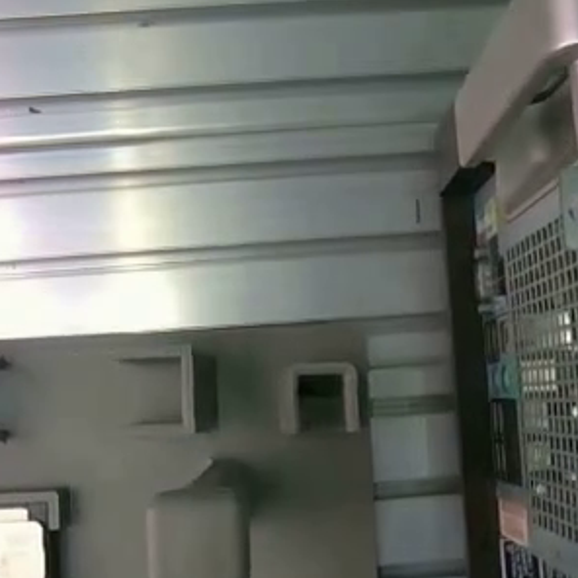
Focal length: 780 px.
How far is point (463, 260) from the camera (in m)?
0.355
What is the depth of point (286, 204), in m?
0.374
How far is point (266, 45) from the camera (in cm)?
37.7
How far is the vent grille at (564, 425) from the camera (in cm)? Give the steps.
True size ~ 10.9 cm
Opposite edges: (547, 226), (574, 541)
Size in pixels = sqrt((574 - 547)**2 + (541 - 226)**2) = 316 px
Distance from the camera = focal length * true size / size in pixels = 780 * 10.9 / 316 = 26.9 cm
